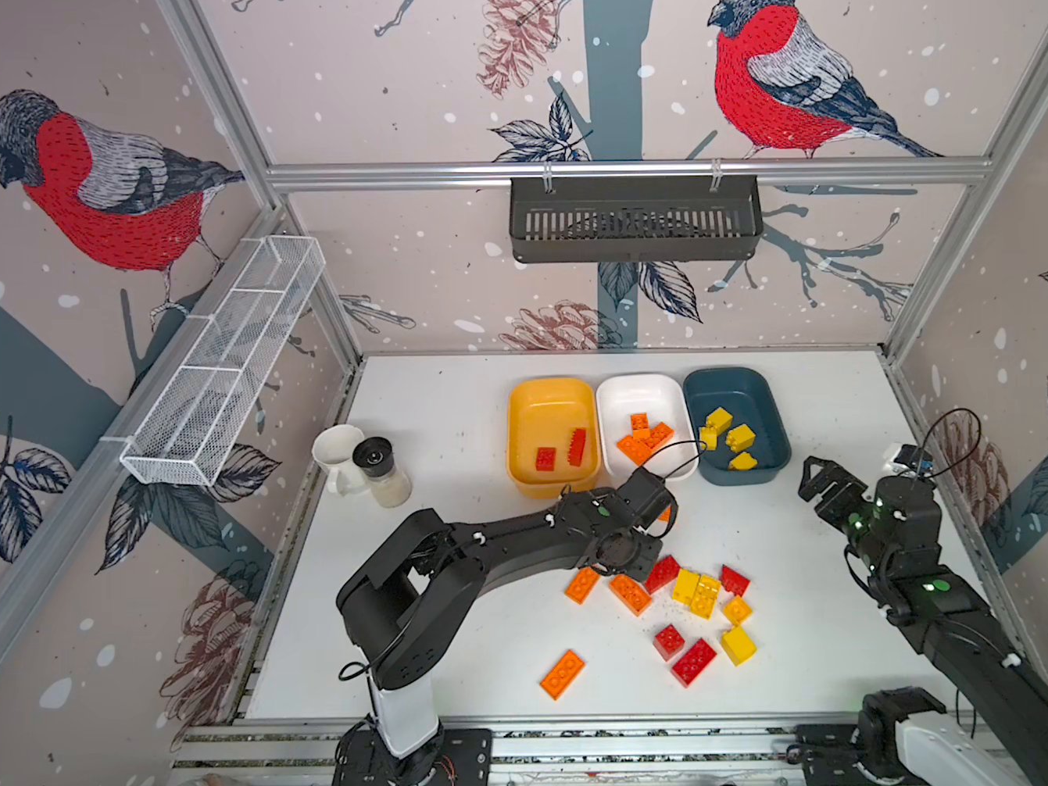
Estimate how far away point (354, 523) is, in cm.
98.0
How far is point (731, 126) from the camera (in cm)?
92.2
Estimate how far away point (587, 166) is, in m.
0.963
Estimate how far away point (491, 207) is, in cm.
101.5
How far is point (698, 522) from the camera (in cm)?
98.4
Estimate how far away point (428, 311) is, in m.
1.200
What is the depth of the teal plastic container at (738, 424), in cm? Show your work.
Physical span ≈ 24.3 cm
Edge pixels: (726, 363), (750, 484)
Span in pixels = √((750 − 726)² + (484 − 363)²) = 123 px
Focal length ≈ 570 px
Depth = focal length × physical span / span in pixels = 570 × 24.3 / 123 = 112.6 cm
